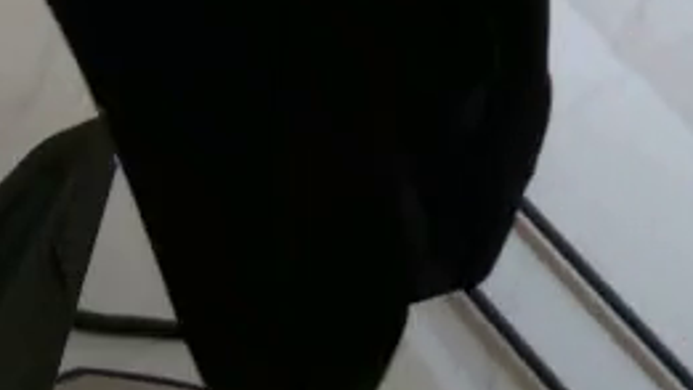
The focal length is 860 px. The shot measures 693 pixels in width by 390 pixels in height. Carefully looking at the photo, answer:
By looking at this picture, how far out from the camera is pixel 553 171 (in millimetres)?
1212

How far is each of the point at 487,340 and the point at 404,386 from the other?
12.3 centimetres

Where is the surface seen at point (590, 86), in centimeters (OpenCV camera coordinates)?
(37.3, -16.4, 128.6)

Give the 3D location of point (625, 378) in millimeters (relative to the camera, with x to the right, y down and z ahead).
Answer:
(355, 233, 1081)

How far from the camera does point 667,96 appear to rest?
4.218ft

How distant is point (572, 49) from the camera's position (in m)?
1.32

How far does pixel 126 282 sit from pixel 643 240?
2.272 ft

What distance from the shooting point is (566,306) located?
1124 millimetres

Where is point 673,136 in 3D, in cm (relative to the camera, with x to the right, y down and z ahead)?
(48.7, -8.6, 125.4)

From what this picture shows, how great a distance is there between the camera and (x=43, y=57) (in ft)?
3.88

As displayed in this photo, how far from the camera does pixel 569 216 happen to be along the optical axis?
46.55 inches

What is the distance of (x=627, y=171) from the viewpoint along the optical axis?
1.22m

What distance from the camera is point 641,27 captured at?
4.409 feet

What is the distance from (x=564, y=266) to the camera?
1151 mm
